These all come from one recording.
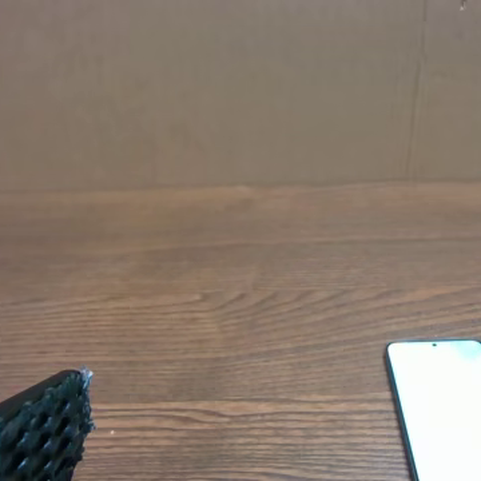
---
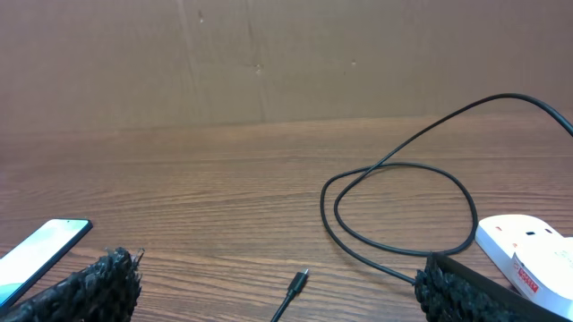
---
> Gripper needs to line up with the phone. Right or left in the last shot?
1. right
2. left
2
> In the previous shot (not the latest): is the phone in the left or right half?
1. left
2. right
2
